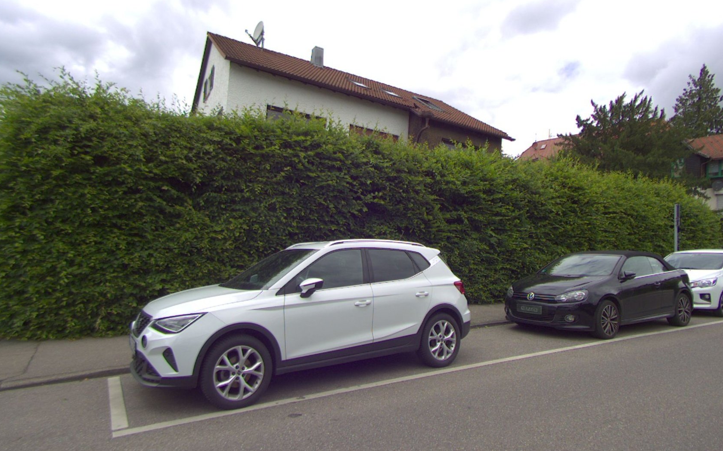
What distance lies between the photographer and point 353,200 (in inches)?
351

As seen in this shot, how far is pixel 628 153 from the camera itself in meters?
30.9

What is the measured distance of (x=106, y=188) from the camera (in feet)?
23.2

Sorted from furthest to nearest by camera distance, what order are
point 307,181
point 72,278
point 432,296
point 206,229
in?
1. point 307,181
2. point 206,229
3. point 72,278
4. point 432,296

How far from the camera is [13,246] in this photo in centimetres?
661

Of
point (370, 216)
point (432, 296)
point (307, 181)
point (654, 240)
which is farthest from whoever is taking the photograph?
point (654, 240)

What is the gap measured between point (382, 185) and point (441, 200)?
1.79m

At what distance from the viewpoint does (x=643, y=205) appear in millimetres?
15584

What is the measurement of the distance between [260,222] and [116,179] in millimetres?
2509

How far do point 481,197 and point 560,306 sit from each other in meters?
4.77

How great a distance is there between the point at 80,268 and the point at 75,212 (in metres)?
0.92

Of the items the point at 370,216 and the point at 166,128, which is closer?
the point at 166,128

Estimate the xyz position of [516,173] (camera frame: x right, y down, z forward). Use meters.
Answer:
(4.38, -1.43, 12.15)

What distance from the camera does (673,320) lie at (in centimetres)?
833

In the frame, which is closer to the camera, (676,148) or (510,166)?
(510,166)

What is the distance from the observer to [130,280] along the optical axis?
22.6ft

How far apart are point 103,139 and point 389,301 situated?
5.69 metres

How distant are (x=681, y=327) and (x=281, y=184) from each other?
306 inches

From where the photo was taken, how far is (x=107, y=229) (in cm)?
700

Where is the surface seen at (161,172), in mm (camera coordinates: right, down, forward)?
(-3555, -912, 7445)

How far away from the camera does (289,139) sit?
861 cm

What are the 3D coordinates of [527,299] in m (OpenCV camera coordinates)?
(2.81, 1.20, 7.25)
